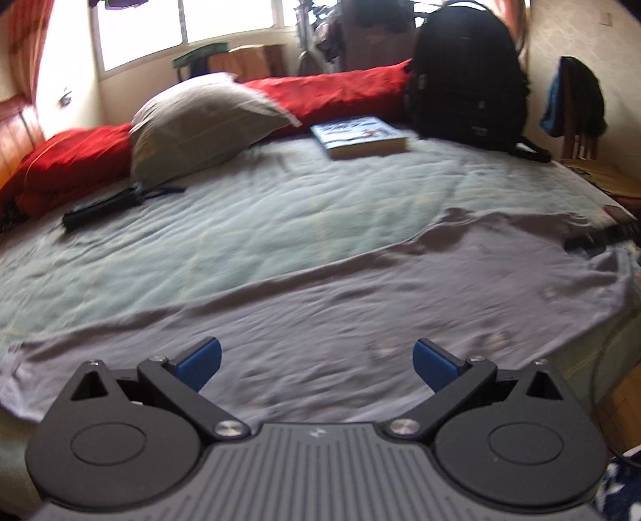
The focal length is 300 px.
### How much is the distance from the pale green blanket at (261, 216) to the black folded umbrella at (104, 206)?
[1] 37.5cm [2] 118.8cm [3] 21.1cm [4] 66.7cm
1

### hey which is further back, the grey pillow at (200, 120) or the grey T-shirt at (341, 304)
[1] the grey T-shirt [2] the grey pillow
2

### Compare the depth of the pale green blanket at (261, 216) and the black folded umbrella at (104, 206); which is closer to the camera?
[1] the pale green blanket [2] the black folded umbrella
1

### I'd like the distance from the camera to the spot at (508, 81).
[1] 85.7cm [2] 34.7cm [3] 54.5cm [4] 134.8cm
3

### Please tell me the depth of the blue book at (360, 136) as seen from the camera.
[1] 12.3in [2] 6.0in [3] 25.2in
3

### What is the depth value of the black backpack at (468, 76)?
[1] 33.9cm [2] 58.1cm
2

